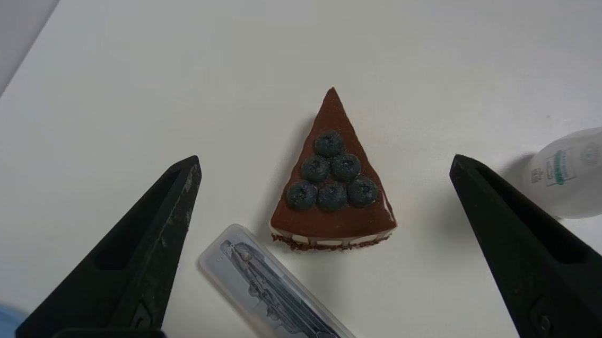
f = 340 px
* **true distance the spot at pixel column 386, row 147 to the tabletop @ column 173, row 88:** 166 millimeters.
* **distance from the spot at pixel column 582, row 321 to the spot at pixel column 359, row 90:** 203 millimeters.
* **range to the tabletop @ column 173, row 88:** 263 millimeters.
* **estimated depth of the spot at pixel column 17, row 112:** 269 millimeters.
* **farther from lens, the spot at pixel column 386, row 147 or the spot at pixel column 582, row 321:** The spot at pixel column 386, row 147.
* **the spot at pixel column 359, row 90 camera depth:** 249 millimeters.
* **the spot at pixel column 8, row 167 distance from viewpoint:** 257 millimeters.
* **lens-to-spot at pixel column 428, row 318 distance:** 206 millimeters.
